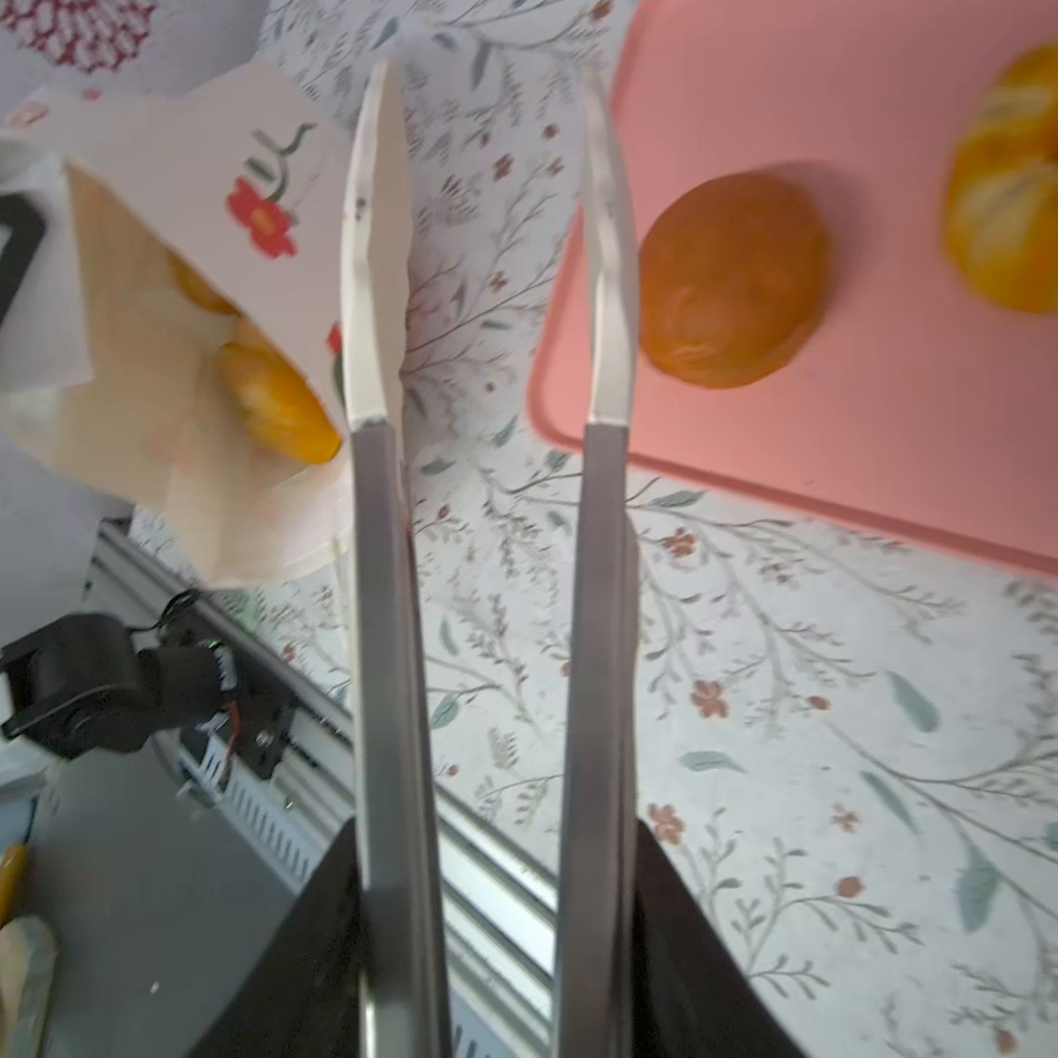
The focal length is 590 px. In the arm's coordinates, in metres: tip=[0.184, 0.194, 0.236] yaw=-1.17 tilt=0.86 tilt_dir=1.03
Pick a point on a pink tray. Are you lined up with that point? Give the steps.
Pink tray: at (1054, 446)
Where the gripper would land if lowered straight down: (766, 709)
Gap right in the image ~ 0.113 m
Gap up in the image ~ 0.099 m
Image right, in the arm's axes = (cos(yaw), sin(yaw)) = (cos(-1.17), sin(-1.17)) = (0.390, -0.921)
Image up, in the arm's axes = (-sin(yaw), cos(yaw)) = (0.921, 0.390)
Move = gap right * image right + gap up * image up = 0.113 * (0.390, -0.921) + 0.099 * (0.921, 0.390) = (0.135, -0.065) m
New position = tip + move = (0.184, 0.194) + (0.135, -0.065) = (0.319, 0.129) m
Distance to move = sqrt(0.135**2 + (-0.065)**2) = 0.150 m
Lined up (within 0.02 m)? 0.150 >= 0.02, so no
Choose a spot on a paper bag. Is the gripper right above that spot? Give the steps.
Paper bag: at (207, 174)
Where the gripper would land if lowered straight down: (766, 709)
Gap right in the image ~ -0.184 m
Gap up in the image ~ 0.228 m
Image right, in the arm's axes = (cos(yaw), sin(yaw)) = (cos(-1.17), sin(-1.17)) = (0.390, -0.921)
Image up, in the arm's axes = (-sin(yaw), cos(yaw)) = (0.921, 0.390)
Move = gap right * image right + gap up * image up = -0.184 * (0.390, -0.921) + 0.228 * (0.921, 0.390) = (0.138, 0.258) m
New position = tip + move = (0.184, 0.194) + (0.138, 0.258) = (0.322, 0.452) m
Distance to move = sqrt(0.138**2 + 0.258**2) = 0.293 m
Lined up (within 0.02 m)? 0.293 >= 0.02, so no
